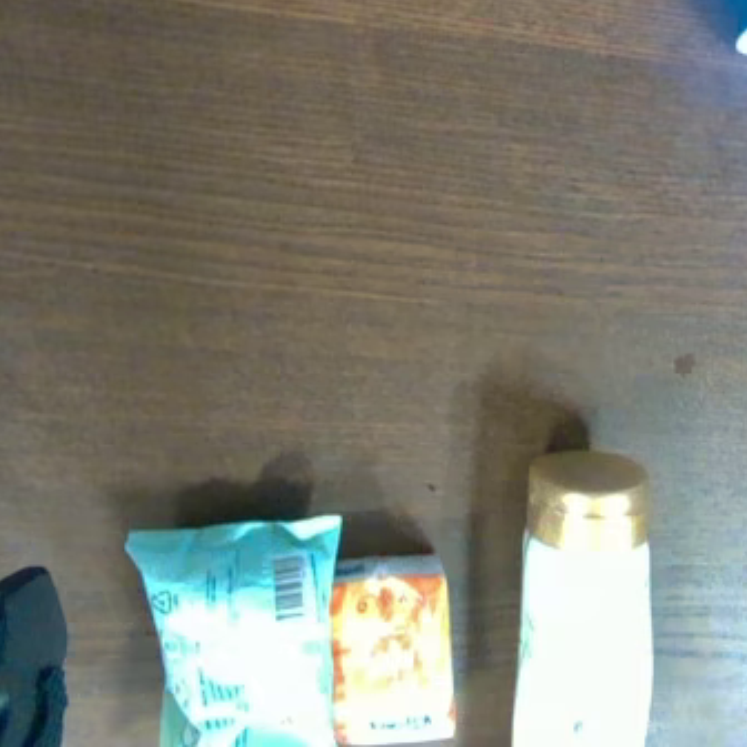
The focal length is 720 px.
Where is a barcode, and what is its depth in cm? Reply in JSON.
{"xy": [285, 561], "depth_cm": 27.7}
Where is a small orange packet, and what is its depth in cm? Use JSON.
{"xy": [394, 710], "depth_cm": 29.5}
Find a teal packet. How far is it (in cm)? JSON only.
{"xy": [236, 579], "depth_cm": 27.1}
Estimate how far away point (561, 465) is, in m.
0.284
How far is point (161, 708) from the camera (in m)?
0.310
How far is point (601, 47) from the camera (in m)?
0.293
